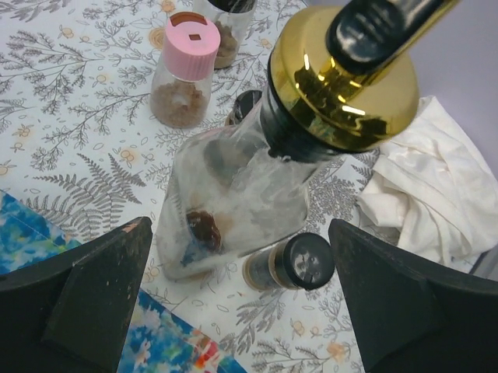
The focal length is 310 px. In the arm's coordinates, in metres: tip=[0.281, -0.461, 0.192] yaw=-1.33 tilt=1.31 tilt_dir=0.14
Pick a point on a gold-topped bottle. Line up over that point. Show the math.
Gold-topped bottle: at (350, 92)
Spot straight below the gripper: (240, 226)
Error right in the image ≈ -0.012 m, ignoring height (the point only appears right of the landing spot because of the viewpoint)
Error up in the image ≈ -0.001 m
Image right, in the arm's axes = (cos(yaw), sin(yaw)) = (cos(-1.33), sin(-1.33)) = (0.238, -0.971)
Image up, in the arm's axes = (-sin(yaw), cos(yaw)) = (0.971, 0.238)
Move = error right × image right + error up × image up = -0.012 × (0.238, -0.971) + (-0.001) × (0.971, 0.238) = (-0.004, 0.011) m
Goal = tip + move = (0.281, -0.461) + (-0.004, 0.011) = (0.277, -0.450) m
Length of the move = √((-0.004)² + 0.011²) = 0.012 m
Lined up to begin with (within 0.02 m)? 0.012 < 0.02, so yes
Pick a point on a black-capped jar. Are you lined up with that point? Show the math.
Black-capped jar: at (299, 263)
Spot straight below the gripper: (240, 226)
Error right in the image ≈ 0.065 m
Error up in the image ≈ -0.005 m
Image right, in the arm's axes = (cos(yaw), sin(yaw)) = (cos(-1.33), sin(-1.33)) = (0.238, -0.971)
Image up, in the arm's axes = (-sin(yaw), cos(yaw)) = (0.971, 0.238)
Move = error right × image right + error up × image up = 0.065 × (0.238, -0.971) + (-0.005) × (0.971, 0.238) = (0.011, -0.064) m
Goal = tip + move = (0.281, -0.461) + (0.011, -0.064) = (0.292, -0.525) m
Length of the move = √(0.011² + (-0.064)²) = 0.065 m
Lined up (within 0.02 m)? 0.065 ≥ 0.02, so no
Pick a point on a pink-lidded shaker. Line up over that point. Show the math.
Pink-lidded shaker: at (180, 92)
Spot straight below the gripper: (240, 226)
Error right in the image ≈ -0.027 m
Error up in the image ≈ 0.155 m
Image right, in the arm's axes = (cos(yaw), sin(yaw)) = (cos(-1.33), sin(-1.33)) = (0.238, -0.971)
Image up, in the arm's axes = (-sin(yaw), cos(yaw)) = (0.971, 0.238)
Move = error right × image right + error up × image up = -0.027 × (0.238, -0.971) + 0.155 × (0.971, 0.238) = (0.144, 0.063) m
Goal = tip + move = (0.281, -0.461) + (0.144, 0.063) = (0.425, -0.398) m
Length of the move = √(0.144² + 0.063²) = 0.157 m
Lined up to begin with (within 0.02 m)? 0.157 ≥ 0.02, so no
